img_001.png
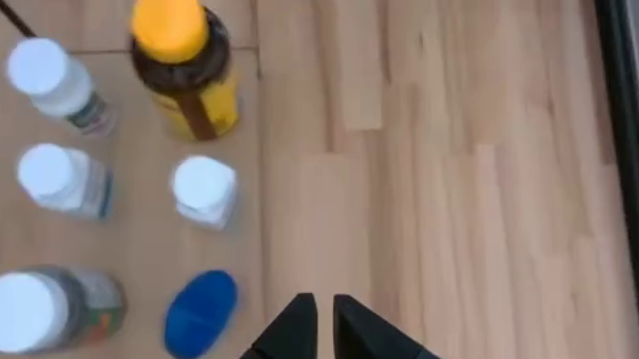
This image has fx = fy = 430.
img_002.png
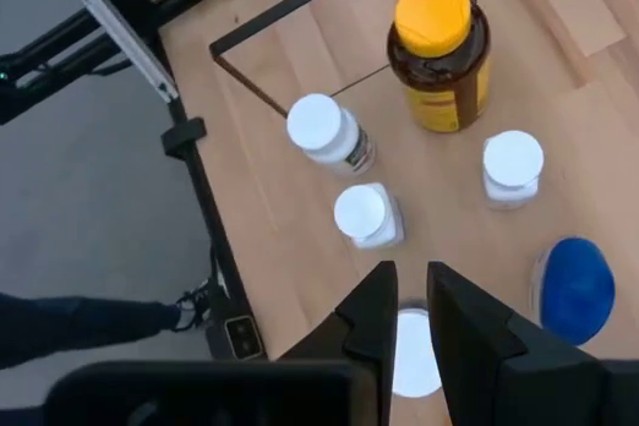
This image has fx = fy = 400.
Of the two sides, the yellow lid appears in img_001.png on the left.
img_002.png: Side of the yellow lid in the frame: right.
